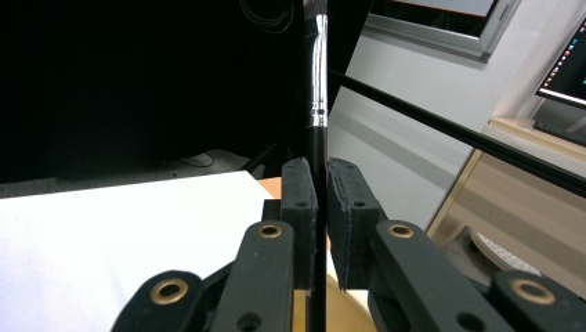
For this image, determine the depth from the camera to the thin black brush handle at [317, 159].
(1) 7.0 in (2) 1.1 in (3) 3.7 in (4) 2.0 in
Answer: 3
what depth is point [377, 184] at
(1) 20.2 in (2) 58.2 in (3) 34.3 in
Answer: 2
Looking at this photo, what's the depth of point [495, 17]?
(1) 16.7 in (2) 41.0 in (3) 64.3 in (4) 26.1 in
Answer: 2
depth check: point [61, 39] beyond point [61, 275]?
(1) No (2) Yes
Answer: 2
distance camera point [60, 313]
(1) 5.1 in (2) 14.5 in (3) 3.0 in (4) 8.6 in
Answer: 4
